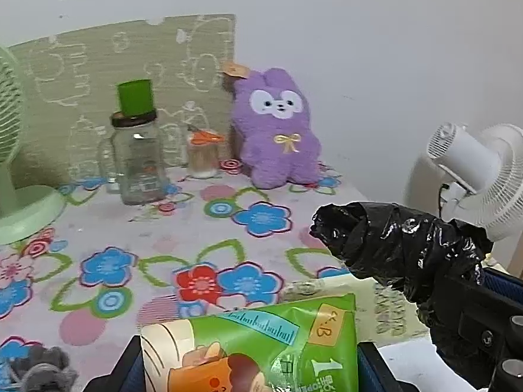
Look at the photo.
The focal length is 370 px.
estimated width of the purple plush ... 0.12 m
the purple plush camera distance ... 0.56 m
